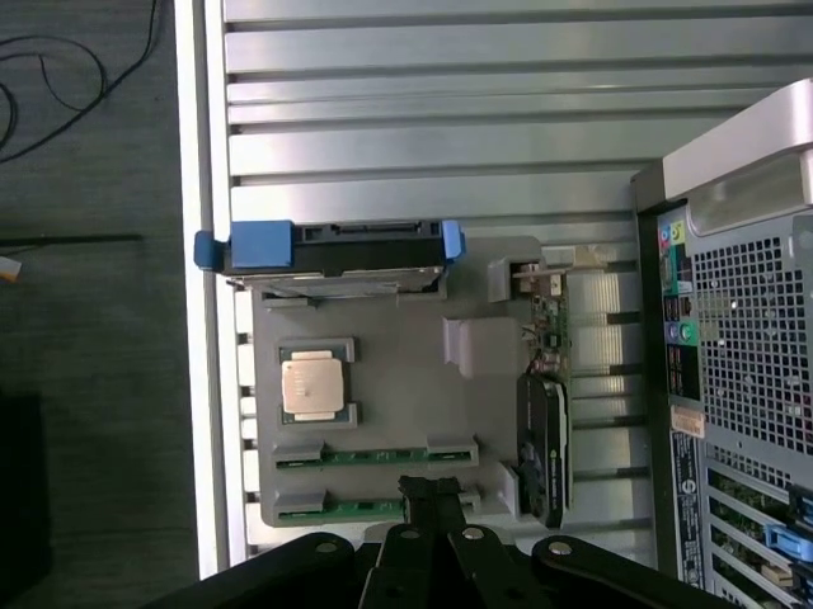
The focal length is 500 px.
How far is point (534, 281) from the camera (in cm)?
32.1
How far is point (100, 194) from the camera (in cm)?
121.6
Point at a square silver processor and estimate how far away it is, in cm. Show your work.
Pixel: (311, 373)
Opposite edges: (313, 352), (313, 420)
Apparent size = 420 - 352 = 68 px
Real size: about 4.9 cm
Distance from the camera = focal length * real size / apparent size = 500 * 4.9 / 68 = 36.0 cm
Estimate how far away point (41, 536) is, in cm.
118.0
